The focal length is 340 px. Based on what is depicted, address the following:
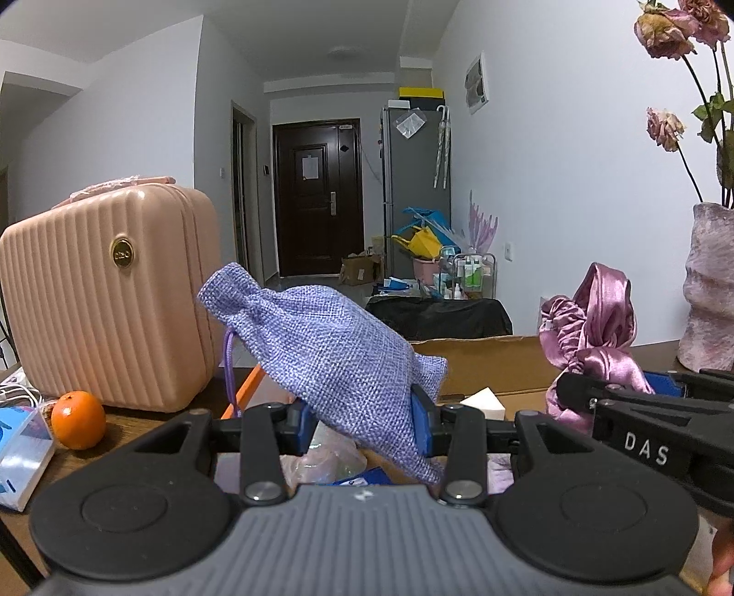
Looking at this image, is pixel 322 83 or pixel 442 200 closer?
pixel 442 200

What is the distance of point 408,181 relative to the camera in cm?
269.5

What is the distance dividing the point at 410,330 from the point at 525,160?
0.98 m

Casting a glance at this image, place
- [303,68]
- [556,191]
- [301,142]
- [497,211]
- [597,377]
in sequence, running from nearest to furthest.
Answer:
1. [597,377]
2. [556,191]
3. [497,211]
4. [303,68]
5. [301,142]

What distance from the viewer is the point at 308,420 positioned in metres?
0.12

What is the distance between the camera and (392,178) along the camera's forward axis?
8.807 ft

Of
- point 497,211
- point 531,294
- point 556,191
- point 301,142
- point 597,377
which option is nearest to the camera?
point 597,377

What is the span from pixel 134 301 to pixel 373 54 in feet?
13.13

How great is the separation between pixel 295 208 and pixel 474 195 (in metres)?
2.91

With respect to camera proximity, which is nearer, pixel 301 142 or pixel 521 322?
pixel 521 322

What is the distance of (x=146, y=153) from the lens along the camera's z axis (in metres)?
2.11

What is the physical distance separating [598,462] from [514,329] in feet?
5.52

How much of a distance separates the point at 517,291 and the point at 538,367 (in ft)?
4.44

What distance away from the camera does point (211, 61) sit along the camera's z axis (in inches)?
85.03

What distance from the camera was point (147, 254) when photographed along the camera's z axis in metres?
0.25

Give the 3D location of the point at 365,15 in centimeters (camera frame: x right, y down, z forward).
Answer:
(0.6, -256.5, 221.3)

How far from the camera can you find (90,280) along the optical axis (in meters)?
0.25

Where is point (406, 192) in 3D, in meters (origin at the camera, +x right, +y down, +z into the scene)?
(0.339, -0.944, 2.722)

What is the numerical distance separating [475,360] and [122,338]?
0.35m

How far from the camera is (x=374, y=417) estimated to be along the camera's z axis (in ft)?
0.41

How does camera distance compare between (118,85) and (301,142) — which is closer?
(118,85)

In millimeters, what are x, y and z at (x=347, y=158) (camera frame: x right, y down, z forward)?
(-234, -1965, 4263)

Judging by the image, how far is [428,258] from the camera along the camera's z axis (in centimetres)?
247.0
